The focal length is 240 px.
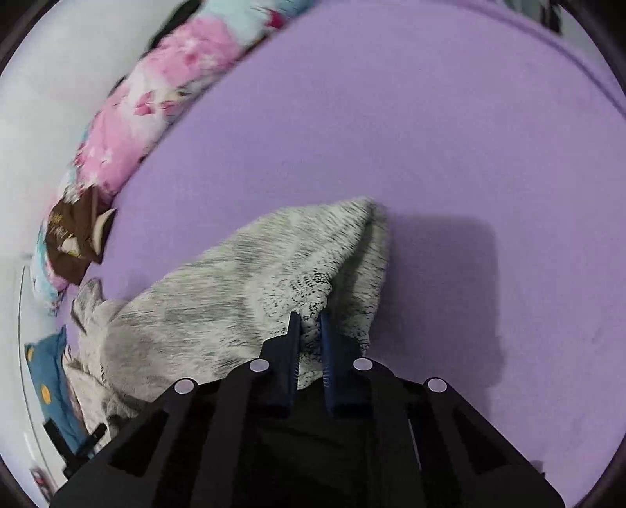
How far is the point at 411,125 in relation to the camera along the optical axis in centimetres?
19.3

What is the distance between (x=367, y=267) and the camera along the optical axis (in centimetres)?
14.9

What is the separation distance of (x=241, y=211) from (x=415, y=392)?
25.6 cm

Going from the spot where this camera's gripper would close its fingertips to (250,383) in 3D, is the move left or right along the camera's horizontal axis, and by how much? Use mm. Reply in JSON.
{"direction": "left", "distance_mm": 20}

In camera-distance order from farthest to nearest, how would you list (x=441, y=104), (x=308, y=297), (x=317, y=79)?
1. (x=317, y=79)
2. (x=441, y=104)
3. (x=308, y=297)

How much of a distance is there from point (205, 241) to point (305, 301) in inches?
8.62

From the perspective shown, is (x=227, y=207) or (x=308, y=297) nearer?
(x=308, y=297)

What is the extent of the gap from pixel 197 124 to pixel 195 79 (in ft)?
0.330

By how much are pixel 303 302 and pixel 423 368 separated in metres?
0.110

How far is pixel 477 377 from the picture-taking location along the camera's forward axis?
12.7 cm

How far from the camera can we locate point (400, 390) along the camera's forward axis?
0.065 metres

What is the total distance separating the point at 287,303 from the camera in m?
0.131

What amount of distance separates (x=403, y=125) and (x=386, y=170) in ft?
0.189

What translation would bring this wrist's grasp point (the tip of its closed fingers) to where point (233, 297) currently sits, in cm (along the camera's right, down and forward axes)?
(-6.2, -0.3, 6.1)

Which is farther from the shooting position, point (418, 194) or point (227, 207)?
point (227, 207)

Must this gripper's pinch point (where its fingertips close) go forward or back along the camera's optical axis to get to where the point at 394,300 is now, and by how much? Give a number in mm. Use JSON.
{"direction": "forward", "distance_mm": 43}

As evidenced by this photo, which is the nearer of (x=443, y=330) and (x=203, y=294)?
(x=443, y=330)

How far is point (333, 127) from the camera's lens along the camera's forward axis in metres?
0.237

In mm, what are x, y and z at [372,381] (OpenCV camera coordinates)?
(22, 42, 71)

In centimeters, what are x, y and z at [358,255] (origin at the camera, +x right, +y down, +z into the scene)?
(3.3, -0.1, 15.1)

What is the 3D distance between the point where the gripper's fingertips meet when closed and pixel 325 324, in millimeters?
23

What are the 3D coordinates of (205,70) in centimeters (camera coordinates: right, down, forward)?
(-19.7, -36.5, 32.6)

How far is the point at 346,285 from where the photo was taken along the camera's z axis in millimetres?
145

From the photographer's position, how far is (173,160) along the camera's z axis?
398mm

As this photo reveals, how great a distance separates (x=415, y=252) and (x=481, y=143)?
124 mm

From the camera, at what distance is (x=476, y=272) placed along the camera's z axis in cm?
14.6

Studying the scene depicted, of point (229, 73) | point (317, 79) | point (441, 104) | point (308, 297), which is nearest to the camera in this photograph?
point (308, 297)
